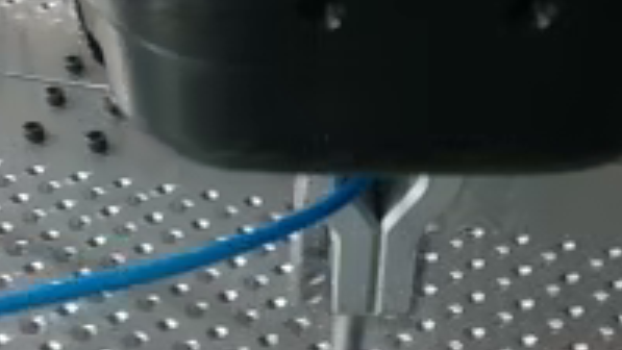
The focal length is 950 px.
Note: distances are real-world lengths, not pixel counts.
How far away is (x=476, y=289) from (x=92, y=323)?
158 mm

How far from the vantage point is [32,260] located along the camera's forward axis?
388 millimetres

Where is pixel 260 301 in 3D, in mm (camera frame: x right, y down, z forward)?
(-20, 51, 379)

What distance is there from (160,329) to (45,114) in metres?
0.152

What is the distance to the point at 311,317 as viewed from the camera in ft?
1.226

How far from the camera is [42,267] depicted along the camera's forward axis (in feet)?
1.268

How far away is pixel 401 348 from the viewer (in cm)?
36.7

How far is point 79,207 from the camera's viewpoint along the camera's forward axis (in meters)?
0.415

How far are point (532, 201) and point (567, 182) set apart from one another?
0.024 meters

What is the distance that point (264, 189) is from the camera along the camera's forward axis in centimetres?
43.5

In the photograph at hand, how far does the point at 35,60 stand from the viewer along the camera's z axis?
1.645 feet

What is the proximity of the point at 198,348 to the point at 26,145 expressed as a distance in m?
0.150

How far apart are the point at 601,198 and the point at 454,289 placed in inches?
3.91

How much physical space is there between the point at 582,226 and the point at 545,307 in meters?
0.059

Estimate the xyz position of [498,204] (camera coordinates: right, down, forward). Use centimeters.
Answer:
(8.7, 1.4, 44.0)

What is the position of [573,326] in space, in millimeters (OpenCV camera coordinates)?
(106, 61, 382)

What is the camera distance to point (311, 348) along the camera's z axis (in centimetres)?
36.4

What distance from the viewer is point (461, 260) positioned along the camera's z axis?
408mm
